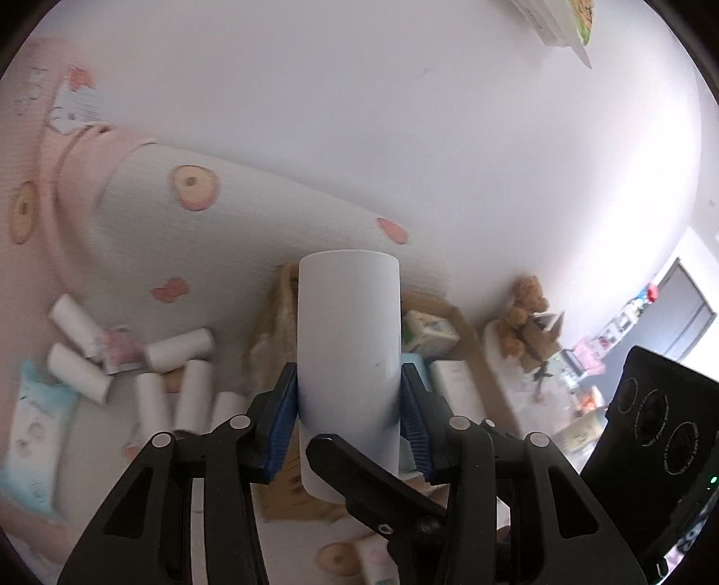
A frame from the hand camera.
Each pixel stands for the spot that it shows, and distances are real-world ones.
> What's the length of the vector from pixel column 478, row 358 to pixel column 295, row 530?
Approximately 367mm
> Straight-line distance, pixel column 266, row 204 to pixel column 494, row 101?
Approximately 428mm
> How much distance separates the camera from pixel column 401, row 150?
Approximately 389mm
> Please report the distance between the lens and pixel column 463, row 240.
Approximately 569mm
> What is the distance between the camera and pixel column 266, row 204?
Approximately 293mm
